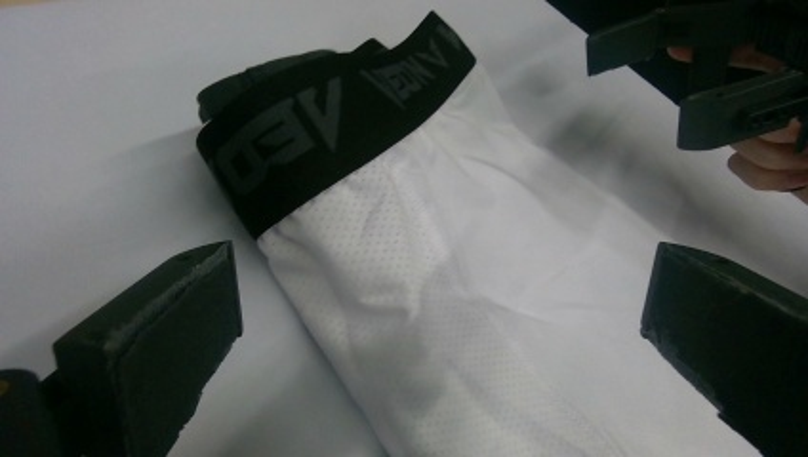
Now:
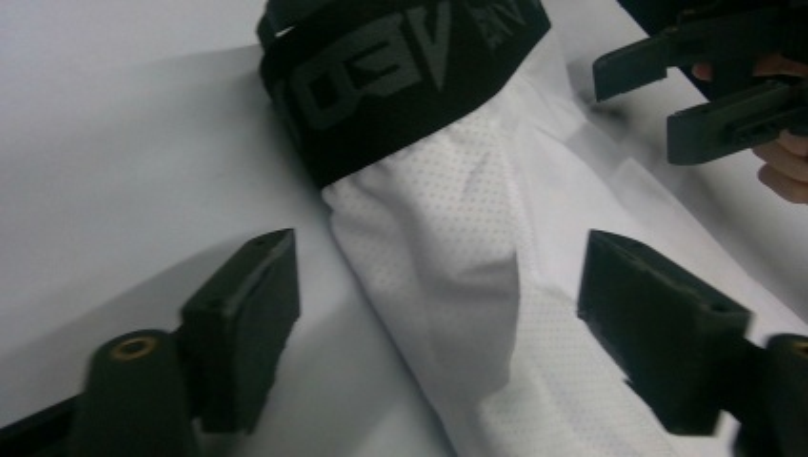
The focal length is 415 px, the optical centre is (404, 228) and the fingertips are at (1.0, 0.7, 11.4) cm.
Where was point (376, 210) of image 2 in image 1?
[299, 252]
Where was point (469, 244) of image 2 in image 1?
[370, 272]
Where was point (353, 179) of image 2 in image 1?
[276, 230]
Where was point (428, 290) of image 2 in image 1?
[348, 313]
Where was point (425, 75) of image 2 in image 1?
[318, 141]
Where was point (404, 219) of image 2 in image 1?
[319, 258]
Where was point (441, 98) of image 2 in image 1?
[334, 157]
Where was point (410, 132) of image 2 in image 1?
[310, 188]
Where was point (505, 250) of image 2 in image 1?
[402, 272]
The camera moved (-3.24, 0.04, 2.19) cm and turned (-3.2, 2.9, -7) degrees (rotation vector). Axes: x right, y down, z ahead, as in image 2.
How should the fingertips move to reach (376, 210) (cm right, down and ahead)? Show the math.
Match in image 1: (299, 252)
Lens distortion: small
Corrected for the turn = (299, 252) rotated by (3.2, -2.9, 7) degrees = (276, 215)
Disparity in x = 276 - 376 = -100 px
Pixels from centre = 276 - 404 = -128 px
Depth = (focal length * move right - pixels from centre * move ahead) / disparity = (415 * (-3.24) - (-128) * 2.19) / (-100) = (-1344.6 - (-280.32)) / (-100) = -1064.28 / (-100) = 10.6 cm
Right of the camera = (x - centre x) * depth / focal length = (376 - 404) * 10.6 / 415 = -0.7 cm
Down from the camera = (y - centre y) * depth / focal length = (210 - 228) * 10.6 / 415 = -0.5 cm
Offset = (right, down, depth) - fingertips = (-0.7, -0.5, 10.6) - (1.0, 0.7, 11.4) = (-1.7, -1.2, -0.8) cm
Between the fingers? maybe
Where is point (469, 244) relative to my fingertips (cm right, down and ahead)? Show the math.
Match in image 1: (370, 272)
Lens distortion: small
Corrected for the turn = (370, 272) rotated by (3.2, -2.9, 7) degrees = (345, 243)
Disparity in x = 345 - 469 = -124 px
Pixels from centre = 345 - 404 = -59 px
Depth = (focal length * move right - pixels from centre * move ahead) / disparity = (415 * (-3.24) - (-59) * 2.19) / (-124) = (-1344.6 - (-129.21)) / (-124) = -1215.39 / (-124) = 9.8 cm
Right of the camera = (x - centre x) * depth / focal length = (469 - 404) * 9.8 / 415 = 1.5 cm
Down from the camera = (y - centre y) * depth / focal length = (244 - 228) * 9.8 / 415 = 0.4 cm
Offset = (right, down, depth) - fingertips = (1.5, 0.4, 9.8) - (1.0, 0.7, 11.4) = (0.5, -0.3, -1.6) cm
Between the fingers? yes
